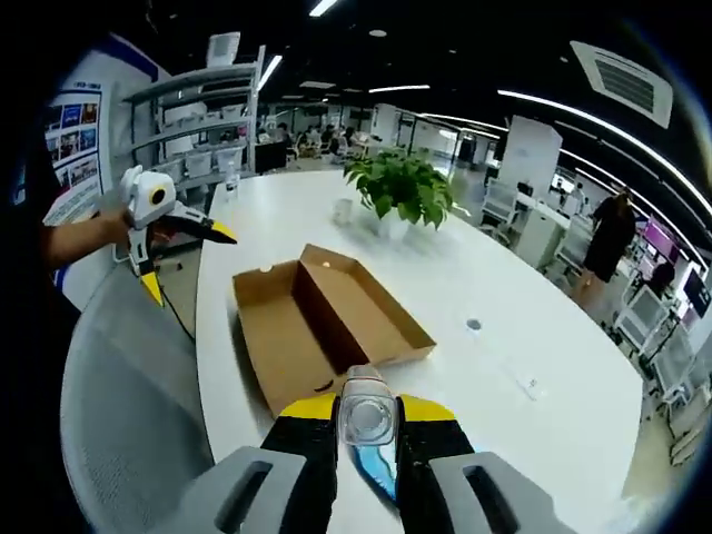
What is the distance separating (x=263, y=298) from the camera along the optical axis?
1.605 feet

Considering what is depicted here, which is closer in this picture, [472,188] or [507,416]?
[507,416]

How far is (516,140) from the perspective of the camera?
369.1 cm

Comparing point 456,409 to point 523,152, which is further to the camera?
point 523,152

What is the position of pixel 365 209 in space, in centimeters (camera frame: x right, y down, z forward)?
(-0.7, -34.9, 104.1)

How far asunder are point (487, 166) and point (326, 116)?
4.515 meters

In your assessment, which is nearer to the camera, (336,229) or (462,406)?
(462,406)

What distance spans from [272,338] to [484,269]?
0.707 meters

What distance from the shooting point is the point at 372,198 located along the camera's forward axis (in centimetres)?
71.0

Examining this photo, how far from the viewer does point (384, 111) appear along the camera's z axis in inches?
205.02

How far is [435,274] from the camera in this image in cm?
68.7

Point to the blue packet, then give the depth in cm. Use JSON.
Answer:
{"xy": [375, 467], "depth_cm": 24.8}

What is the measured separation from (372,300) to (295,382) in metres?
0.252

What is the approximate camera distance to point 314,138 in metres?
5.320

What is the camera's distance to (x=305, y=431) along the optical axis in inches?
2.71

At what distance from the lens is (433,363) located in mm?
434

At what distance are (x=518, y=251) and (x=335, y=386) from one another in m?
3.230

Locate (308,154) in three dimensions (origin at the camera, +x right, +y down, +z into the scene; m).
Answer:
(-1.524, -3.454, 5.350)
